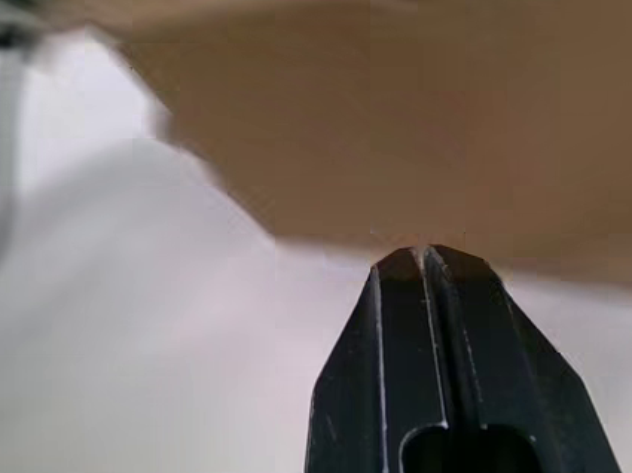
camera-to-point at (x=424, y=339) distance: 7cm.
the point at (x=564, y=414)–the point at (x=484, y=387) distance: 1cm.
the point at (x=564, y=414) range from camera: 6cm.
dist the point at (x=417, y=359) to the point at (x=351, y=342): 1cm.
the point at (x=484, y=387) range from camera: 6cm.
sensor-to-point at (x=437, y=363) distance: 6cm.
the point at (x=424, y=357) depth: 6cm.
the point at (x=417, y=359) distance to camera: 6cm.
